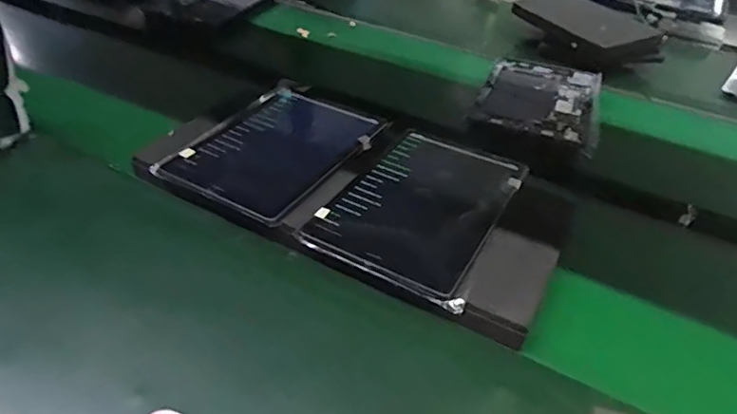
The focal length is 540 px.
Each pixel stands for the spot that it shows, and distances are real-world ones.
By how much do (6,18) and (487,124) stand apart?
92.9cm

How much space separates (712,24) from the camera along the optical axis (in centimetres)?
121.1

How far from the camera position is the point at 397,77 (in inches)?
42.14

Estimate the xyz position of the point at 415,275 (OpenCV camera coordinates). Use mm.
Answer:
(45, 66, 510)

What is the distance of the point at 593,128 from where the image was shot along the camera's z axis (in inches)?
29.67

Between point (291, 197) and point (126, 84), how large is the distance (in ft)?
2.524

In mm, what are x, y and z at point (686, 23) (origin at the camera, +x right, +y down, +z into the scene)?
(724, -419, 1222)

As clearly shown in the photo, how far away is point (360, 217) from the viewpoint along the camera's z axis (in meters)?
0.568

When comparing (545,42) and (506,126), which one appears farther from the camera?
(545,42)

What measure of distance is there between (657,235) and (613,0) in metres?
0.728

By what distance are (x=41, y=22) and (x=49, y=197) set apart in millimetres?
586

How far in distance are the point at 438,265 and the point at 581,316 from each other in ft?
0.480

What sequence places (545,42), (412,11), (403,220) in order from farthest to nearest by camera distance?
(412,11) > (545,42) > (403,220)

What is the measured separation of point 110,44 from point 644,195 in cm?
102.6

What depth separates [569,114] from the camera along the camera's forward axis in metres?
0.795

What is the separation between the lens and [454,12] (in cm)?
173.8

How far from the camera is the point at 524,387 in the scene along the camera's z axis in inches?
19.72

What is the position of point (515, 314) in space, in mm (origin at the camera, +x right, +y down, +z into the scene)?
(133, 98, 487)

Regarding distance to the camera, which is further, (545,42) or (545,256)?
(545,42)

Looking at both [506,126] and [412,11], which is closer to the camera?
[506,126]

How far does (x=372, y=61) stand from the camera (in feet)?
3.504

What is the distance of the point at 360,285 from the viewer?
1.774 ft

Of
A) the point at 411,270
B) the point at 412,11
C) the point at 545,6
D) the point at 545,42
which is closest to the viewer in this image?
the point at 411,270
